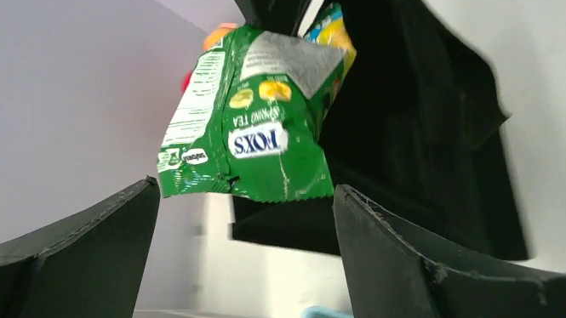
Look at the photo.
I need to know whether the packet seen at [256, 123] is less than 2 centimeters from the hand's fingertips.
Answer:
no
